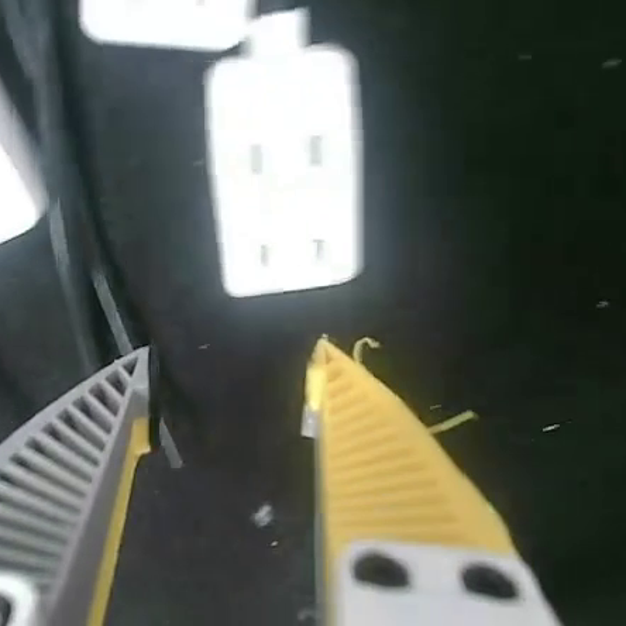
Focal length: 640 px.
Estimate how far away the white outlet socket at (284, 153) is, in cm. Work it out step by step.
True size ≈ 6.3 cm
Opposite edges: (277, 12), (292, 291)
Size in the image = √((292 − 277)² + (291 − 12)²) = 279 px
Depth = focal length × true size ÷ size in the image = 640 × 6.3 ÷ 279 = 14.5 cm
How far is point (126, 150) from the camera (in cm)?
14.7
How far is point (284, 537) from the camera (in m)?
0.197
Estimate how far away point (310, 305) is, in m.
0.164
